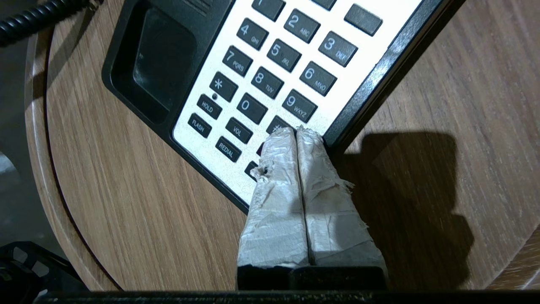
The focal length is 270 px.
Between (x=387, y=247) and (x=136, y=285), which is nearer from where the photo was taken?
(x=387, y=247)

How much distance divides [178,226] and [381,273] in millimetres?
173

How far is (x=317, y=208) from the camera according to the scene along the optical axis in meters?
0.08

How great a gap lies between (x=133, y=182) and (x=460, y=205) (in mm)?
226

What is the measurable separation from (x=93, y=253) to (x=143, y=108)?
0.497 feet

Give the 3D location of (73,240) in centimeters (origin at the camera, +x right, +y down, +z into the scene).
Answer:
(-17.4, 7.5, 23.7)

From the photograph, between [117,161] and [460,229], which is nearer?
[460,229]

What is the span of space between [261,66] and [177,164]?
104mm

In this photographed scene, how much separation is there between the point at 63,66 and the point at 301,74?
0.23 m

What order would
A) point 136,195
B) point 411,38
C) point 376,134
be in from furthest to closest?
point 136,195, point 376,134, point 411,38

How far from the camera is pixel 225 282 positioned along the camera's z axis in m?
0.20

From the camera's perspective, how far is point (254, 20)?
0.14 metres

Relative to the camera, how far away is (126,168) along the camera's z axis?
0.728ft

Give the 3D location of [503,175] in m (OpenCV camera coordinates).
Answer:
(0.118, 0.010, 0.136)

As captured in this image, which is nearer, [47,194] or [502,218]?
[502,218]

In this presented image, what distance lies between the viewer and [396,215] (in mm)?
156

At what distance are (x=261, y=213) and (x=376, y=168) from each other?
0.10 m

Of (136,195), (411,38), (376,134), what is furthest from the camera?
(136,195)

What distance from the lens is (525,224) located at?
13.3cm

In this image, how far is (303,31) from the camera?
0.13 meters

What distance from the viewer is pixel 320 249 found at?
73mm

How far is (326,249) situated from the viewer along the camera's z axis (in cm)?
7.3

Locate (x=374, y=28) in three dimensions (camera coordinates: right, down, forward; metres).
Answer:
(0.045, -0.055, 0.118)
